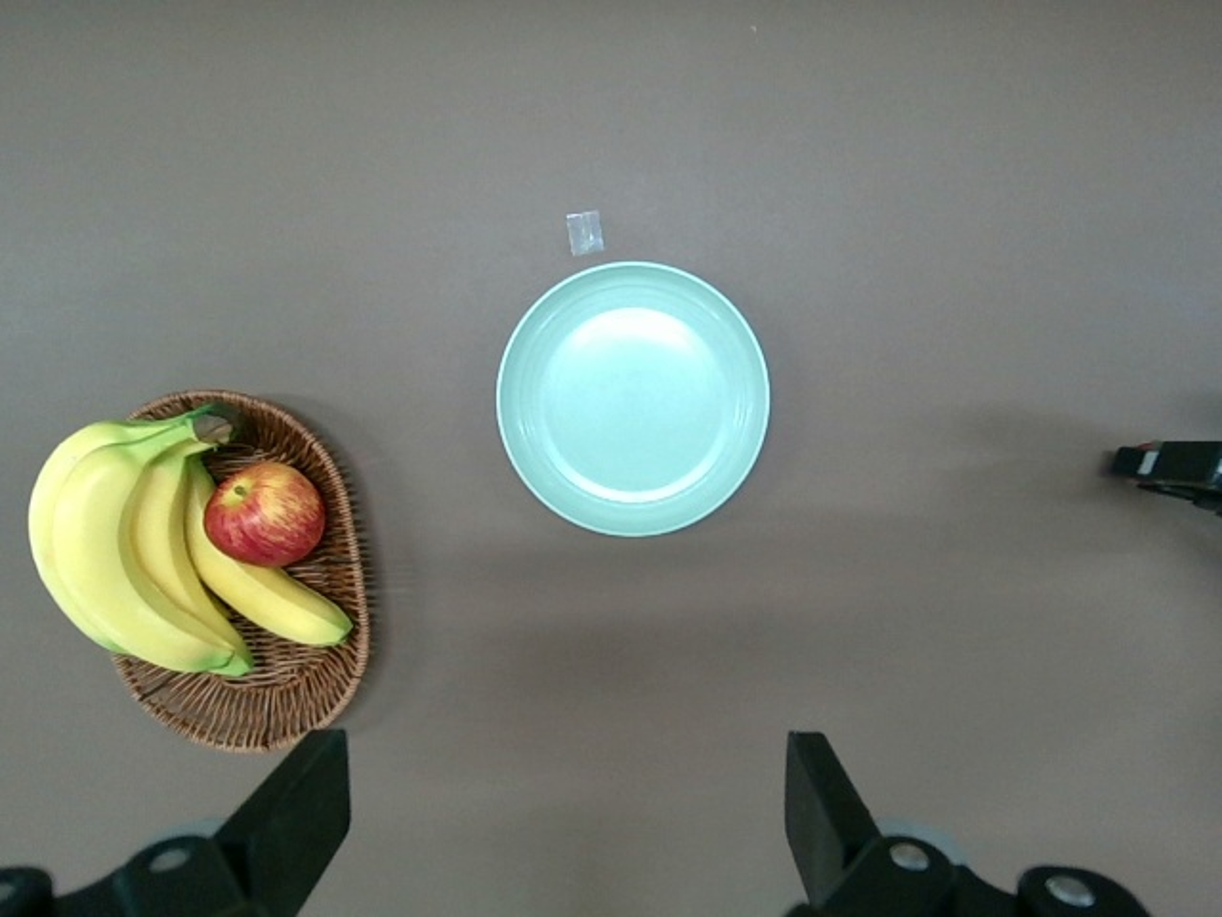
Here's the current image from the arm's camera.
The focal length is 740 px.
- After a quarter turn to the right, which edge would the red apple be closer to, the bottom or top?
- Top.
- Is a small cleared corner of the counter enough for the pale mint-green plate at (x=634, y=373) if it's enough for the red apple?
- No.
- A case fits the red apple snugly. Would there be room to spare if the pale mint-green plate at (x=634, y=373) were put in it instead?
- No.
